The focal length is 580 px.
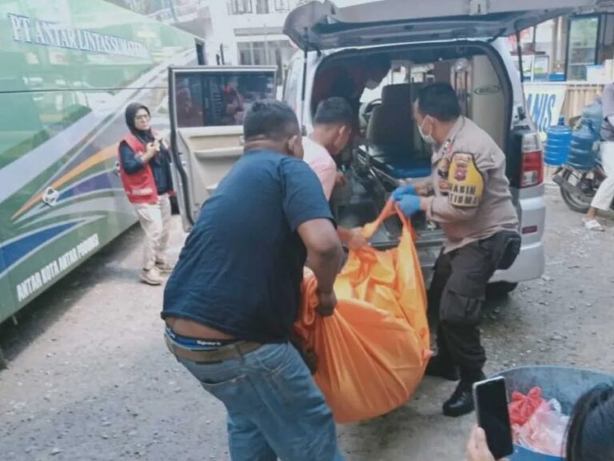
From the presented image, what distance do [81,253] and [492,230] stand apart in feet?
11.0

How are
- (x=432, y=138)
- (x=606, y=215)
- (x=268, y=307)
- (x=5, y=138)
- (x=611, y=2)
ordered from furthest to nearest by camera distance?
(x=611, y=2) → (x=606, y=215) → (x=5, y=138) → (x=432, y=138) → (x=268, y=307)

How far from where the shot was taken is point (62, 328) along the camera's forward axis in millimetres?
4384

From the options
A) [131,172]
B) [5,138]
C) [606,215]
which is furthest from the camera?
[606,215]

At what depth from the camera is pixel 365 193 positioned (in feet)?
15.5

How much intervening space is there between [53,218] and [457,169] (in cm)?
301

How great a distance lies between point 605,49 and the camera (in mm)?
10200

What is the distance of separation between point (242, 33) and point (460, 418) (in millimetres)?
22113

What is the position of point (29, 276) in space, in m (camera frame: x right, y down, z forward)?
(-1.82, 0.30, 3.84)

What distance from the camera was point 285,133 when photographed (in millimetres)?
1945

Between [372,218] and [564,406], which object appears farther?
[372,218]

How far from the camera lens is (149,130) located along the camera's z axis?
5147mm

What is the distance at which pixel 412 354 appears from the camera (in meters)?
2.41

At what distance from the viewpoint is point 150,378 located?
3.52 meters

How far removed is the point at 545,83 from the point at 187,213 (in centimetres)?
547

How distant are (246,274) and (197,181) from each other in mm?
3412

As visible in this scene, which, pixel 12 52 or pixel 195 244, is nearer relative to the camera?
pixel 195 244

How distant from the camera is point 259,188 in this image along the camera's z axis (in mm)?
1777

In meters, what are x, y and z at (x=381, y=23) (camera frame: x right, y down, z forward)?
(0.38, -1.04, 2.90)

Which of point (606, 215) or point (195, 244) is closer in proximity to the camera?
point (195, 244)

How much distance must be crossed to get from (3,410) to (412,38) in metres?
3.23

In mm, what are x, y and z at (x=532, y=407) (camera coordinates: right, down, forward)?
(786, 618, 1986)

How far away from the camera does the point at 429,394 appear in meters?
3.08
